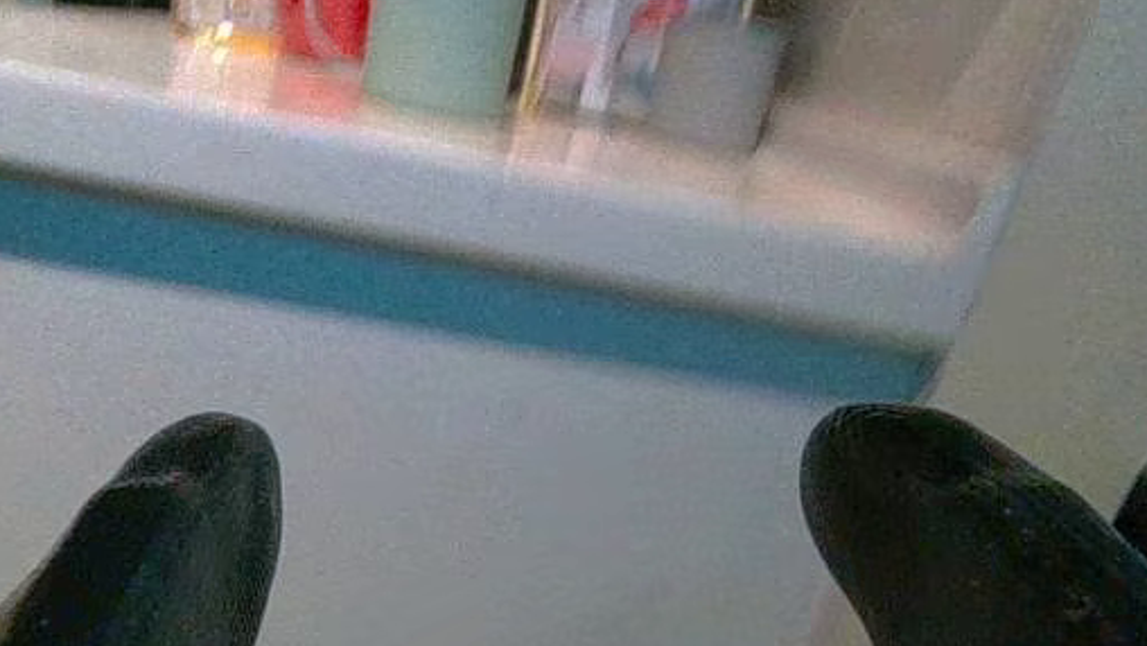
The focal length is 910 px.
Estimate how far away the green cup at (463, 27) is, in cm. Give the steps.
Actual span: about 8.2 cm
Endpoints: (370, 7), (518, 40)
Span in pixels = sqrt((518 - 370)^2 + (40 - 7)^2) = 152 px
Depth = focal length * actual span / span in pixels = 910 * 8.2 / 152 = 49.1 cm
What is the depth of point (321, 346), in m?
0.391
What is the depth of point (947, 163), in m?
0.389
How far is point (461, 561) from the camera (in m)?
0.430
